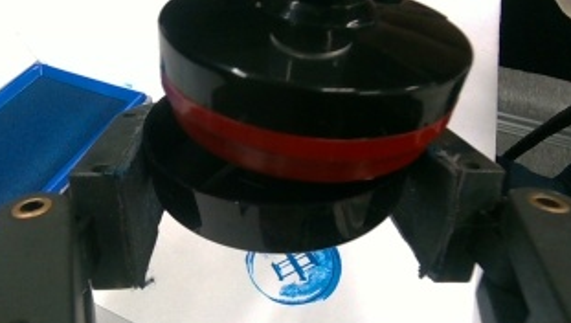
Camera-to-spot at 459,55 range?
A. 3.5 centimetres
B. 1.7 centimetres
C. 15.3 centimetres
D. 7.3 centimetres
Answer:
D. 7.3 centimetres
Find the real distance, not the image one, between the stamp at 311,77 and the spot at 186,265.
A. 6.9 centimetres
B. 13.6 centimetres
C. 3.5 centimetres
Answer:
B. 13.6 centimetres
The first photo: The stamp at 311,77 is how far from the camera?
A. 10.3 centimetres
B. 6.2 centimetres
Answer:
B. 6.2 centimetres
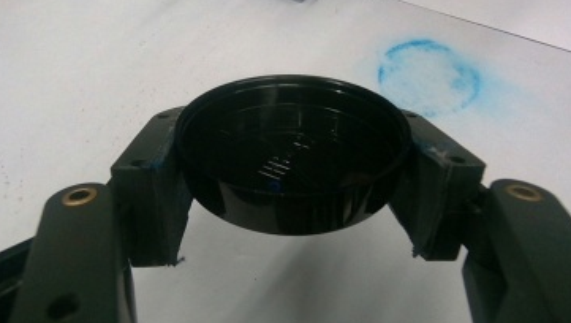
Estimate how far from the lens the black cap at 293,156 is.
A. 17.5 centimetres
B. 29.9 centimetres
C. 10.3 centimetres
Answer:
C. 10.3 centimetres
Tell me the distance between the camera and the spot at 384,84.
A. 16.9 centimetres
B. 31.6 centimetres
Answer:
A. 16.9 centimetres
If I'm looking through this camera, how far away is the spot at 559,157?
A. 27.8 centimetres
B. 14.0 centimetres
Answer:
B. 14.0 centimetres
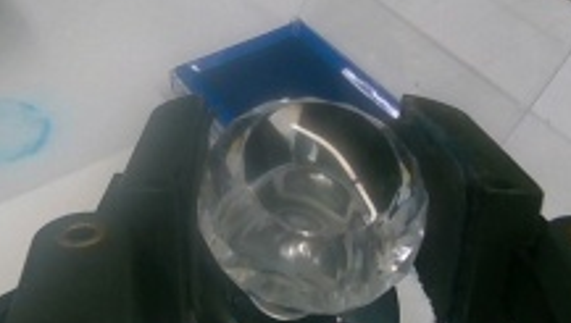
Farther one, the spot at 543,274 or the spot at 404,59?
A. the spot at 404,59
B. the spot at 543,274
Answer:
A. the spot at 404,59
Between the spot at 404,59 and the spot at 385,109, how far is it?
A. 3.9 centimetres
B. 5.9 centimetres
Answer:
A. 3.9 centimetres
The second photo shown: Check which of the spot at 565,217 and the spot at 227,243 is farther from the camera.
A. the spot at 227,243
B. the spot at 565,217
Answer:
A. the spot at 227,243
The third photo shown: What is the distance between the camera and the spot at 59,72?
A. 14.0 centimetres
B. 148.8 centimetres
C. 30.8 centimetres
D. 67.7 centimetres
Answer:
C. 30.8 centimetres
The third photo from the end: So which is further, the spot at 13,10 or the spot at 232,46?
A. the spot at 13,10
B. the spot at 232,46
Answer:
A. the spot at 13,10
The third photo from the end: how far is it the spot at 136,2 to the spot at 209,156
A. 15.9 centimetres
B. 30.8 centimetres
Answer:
B. 30.8 centimetres
